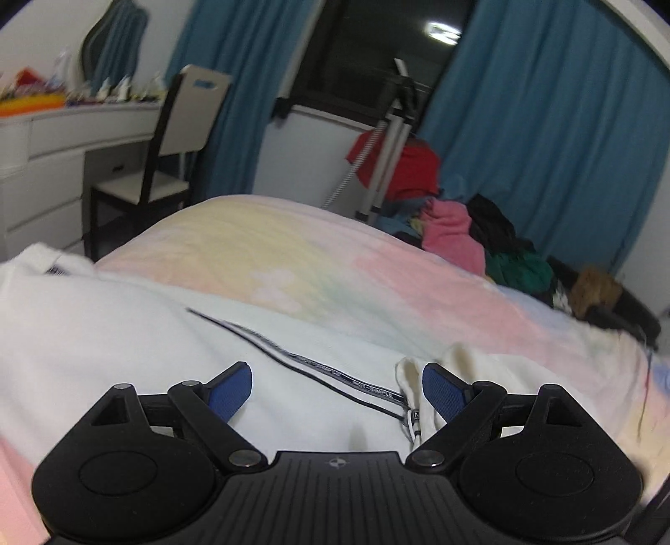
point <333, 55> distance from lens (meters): 1.53
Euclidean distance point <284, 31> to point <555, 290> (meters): 1.98
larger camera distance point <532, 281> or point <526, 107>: point <526, 107>
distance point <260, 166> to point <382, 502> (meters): 1.98
